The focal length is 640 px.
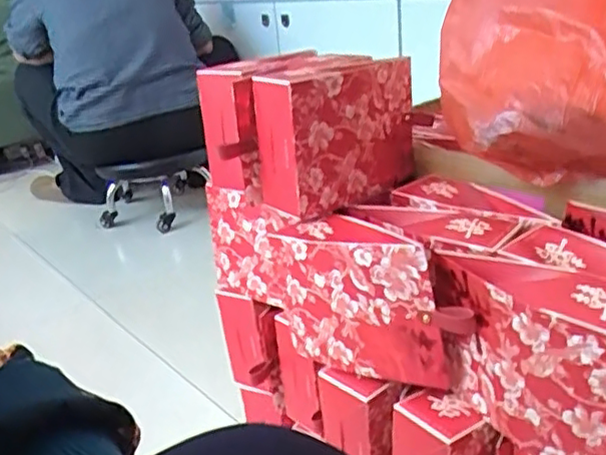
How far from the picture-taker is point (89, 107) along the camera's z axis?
160.7cm

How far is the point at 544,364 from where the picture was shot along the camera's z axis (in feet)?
1.534

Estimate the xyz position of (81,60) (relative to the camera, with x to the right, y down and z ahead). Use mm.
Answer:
(-561, -423, 1621)

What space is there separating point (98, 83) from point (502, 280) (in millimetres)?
1317

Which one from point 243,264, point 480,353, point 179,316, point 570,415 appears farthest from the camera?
point 179,316

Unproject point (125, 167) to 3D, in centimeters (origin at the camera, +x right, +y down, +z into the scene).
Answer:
(-46.3, -15.6, 167.0)

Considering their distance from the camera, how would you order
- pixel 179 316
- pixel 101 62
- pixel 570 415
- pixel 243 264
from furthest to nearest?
pixel 179 316
pixel 101 62
pixel 243 264
pixel 570 415

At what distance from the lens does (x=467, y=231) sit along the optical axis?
58.8 centimetres

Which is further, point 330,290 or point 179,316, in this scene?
point 179,316

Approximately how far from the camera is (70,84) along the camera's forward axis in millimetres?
1624

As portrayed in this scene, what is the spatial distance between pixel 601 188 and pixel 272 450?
16.97 inches

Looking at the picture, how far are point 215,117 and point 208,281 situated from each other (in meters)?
1.096

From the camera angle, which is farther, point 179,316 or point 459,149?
point 179,316

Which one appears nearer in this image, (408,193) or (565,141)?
(565,141)

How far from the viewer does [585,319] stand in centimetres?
44.2

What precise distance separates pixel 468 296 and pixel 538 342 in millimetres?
77

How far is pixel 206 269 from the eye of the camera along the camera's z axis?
1.744 meters

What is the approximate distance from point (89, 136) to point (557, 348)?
1.503 meters

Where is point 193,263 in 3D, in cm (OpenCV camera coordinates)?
(-30.2, 9.8, 176.9)

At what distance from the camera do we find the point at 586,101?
563 millimetres

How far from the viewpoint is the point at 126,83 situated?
1.590 m

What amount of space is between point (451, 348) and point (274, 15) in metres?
1.468

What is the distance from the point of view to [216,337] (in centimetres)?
177.3
